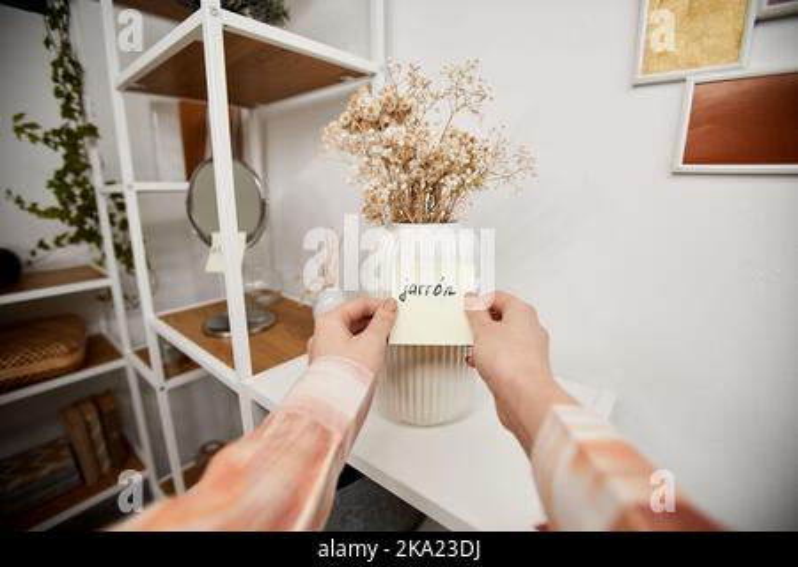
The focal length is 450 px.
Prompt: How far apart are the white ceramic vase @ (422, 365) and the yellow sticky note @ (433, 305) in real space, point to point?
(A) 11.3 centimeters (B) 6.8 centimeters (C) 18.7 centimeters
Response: (B)

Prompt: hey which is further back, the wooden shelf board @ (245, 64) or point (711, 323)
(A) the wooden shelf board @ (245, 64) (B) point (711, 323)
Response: (A)

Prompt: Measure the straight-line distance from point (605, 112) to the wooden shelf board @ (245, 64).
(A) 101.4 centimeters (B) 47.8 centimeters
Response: (B)

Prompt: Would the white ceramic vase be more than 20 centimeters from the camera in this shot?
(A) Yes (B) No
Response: (A)

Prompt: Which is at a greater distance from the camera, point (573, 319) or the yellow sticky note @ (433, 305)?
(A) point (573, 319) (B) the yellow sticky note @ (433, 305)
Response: (A)

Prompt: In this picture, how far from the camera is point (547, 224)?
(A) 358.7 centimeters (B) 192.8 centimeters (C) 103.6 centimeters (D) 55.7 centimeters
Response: (D)

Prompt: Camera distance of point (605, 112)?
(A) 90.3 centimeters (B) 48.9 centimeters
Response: (B)

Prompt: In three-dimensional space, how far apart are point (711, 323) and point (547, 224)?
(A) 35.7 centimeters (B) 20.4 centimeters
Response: (B)

